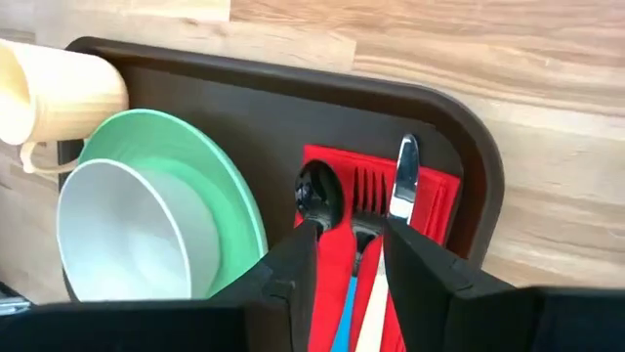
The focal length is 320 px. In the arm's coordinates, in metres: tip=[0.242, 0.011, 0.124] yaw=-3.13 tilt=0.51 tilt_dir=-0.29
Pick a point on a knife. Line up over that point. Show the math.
Knife: at (403, 176)
Where the gripper would land: (418, 170)
Error right in the image ≈ -0.010 m
Error up in the image ≈ -0.004 m
Image right, in the arm's axes = (cos(yaw), sin(yaw)) = (cos(-3.13), sin(-3.13)) = (-1.000, -0.012)
Image up, in the arm's axes = (-sin(yaw), cos(yaw)) = (0.012, -1.000)
Move = error right × image right + error up × image up = -0.010 × (-1.000, -0.012) + (-0.004) × (0.012, -1.000) = (0.010, 0.004) m
New position = tip + move = (0.242, 0.011) + (0.010, 0.004) = (0.252, 0.015) m
Length of the move = √(0.010² + 0.004²) = 0.011 m
Lined up to begin with (within 0.02 m)? 0.011 < 0.02, so yes
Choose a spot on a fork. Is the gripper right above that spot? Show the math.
Fork: at (365, 191)
Where the gripper would land: (418, 170)
Error right in the image ≈ -0.037 m
Error up in the image ≈ -0.019 m
Image right, in the arm's axes = (cos(yaw), sin(yaw)) = (cos(-3.13), sin(-3.13)) = (-1.000, -0.012)
Image up, in the arm's axes = (-sin(yaw), cos(yaw)) = (0.012, -1.000)
Move = error right × image right + error up × image up = -0.037 × (-1.000, -0.012) + (-0.019) × (0.012, -1.000) = (0.037, 0.019) m
New position = tip + move = (0.242, 0.011) + (0.037, 0.019) = (0.279, 0.030) m
Length of the move = √(0.037² + 0.019²) = 0.042 m
Lined up (within 0.02 m)? 0.042 ≥ 0.02, so no
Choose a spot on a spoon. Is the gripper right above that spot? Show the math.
Spoon: at (317, 191)
Where the gripper would land: (418, 170)
Error right in the image ≈ -0.067 m
Error up in the image ≈ -0.018 m
Image right, in the arm's axes = (cos(yaw), sin(yaw)) = (cos(-3.13), sin(-3.13)) = (-1.000, -0.012)
Image up, in the arm's axes = (-sin(yaw), cos(yaw)) = (0.012, -1.000)
Move = error right × image right + error up × image up = -0.067 × (-1.000, -0.012) + (-0.018) × (0.012, -1.000) = (0.067, 0.019) m
New position = tip + move = (0.242, 0.011) + (0.067, 0.019) = (0.309, 0.030) m
Length of the move = √(0.067² + 0.019²) = 0.070 m
Lined up (within 0.02 m)? 0.070 ≥ 0.02, so no
